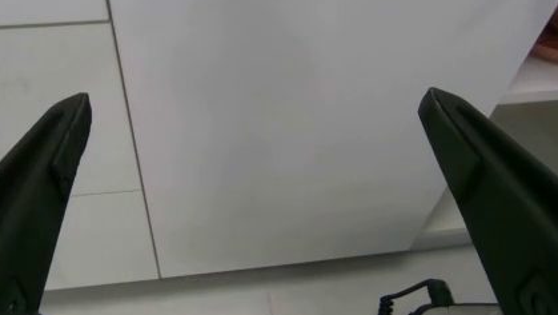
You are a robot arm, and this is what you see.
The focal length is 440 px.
Q: If you stretched a string from the spot at (x=526, y=26) straight to the spot at (x=384, y=251), how long would it be? Give it in centimeters.
A: 38.4 cm
Q: How far does the camera sit from the spot at (x=253, y=106)? Give it in centimeters.
A: 40.6 cm
Q: How far is the spot at (x=192, y=230) from me, looking through this camera? Give it in centimeters.
A: 53.5 cm
Q: If I drew a straight line from the spot at (x=108, y=23) to the spot at (x=120, y=46), how long would it be? Give it in centimeters.
A: 2.1 cm
Q: Range to the spot at (x=384, y=251)? Give it in centimeters.
A: 68.9 cm
Q: Order the spot at (x=393, y=202) and the spot at (x=120, y=46) by distance to the camera: which is closest?
A: the spot at (x=120, y=46)
